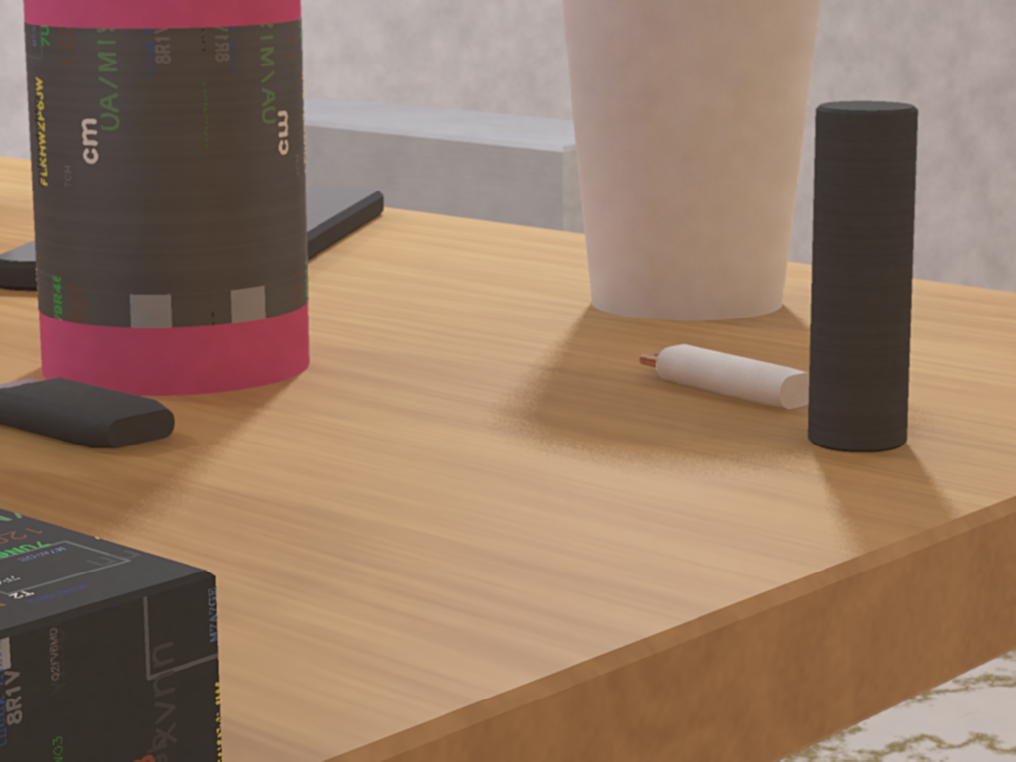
Q1. Tell me the distance from the viewpoint to the plug seen at (83, 413).
A1. Approx. 45.8 centimeters.

Q2. From where this photo was taken, how far away is the cylinder seen at (861, 275)?
A2. Approx. 44.5 centimeters.

Q3. Given pixel (614, 180) and pixel (460, 725), return the one closer to the camera.
A3. Pixel (460, 725).

Q4. Tell me the distance from the camera to pixel (982, 168).
A4. Approx. 375.6 centimeters.

Q5. pixel (301, 310) further from lens than pixel (745, 557)
Yes or no?
A5. Yes.

